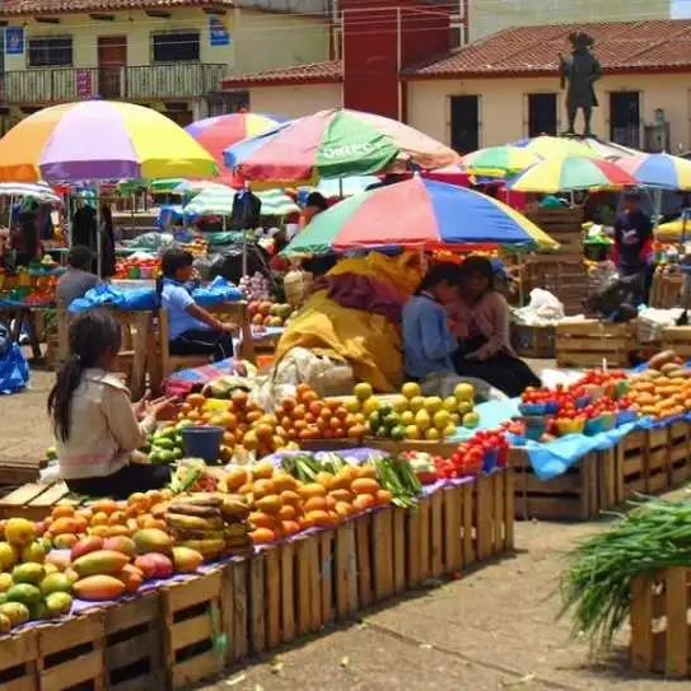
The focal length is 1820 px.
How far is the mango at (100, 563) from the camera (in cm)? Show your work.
Endpoints: (72, 564), (128, 562)
Real size ≈ 19.1 cm
Apparent size = √((128 - 72)² + (564 - 562)²) = 56 px
Depth = focal length · real size / apparent size = 1820 · 19.1 / 56 = 620.8 cm
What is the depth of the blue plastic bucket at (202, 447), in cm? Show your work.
Endpoints: (181, 441), (222, 441)
Real size ≈ 20.1 cm
Apparent size = 222 - 181 = 41 px
Depth = focal length · real size / apparent size = 1820 · 20.1 / 41 = 892.2 cm
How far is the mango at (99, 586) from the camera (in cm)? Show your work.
Endpoints: (72, 588), (125, 588)
Real size ≈ 17.7 cm
Apparent size = 125 - 72 = 53 px
Depth = focal length · real size / apparent size = 1820 · 17.7 / 53 = 607.8 cm
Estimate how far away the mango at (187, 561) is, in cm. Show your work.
Endpoints: (171, 559), (203, 559)
Real size ≈ 11.4 cm
Apparent size = 203 - 171 = 32 px
Depth = focal length · real size / apparent size = 1820 · 11.4 / 32 = 648.4 cm
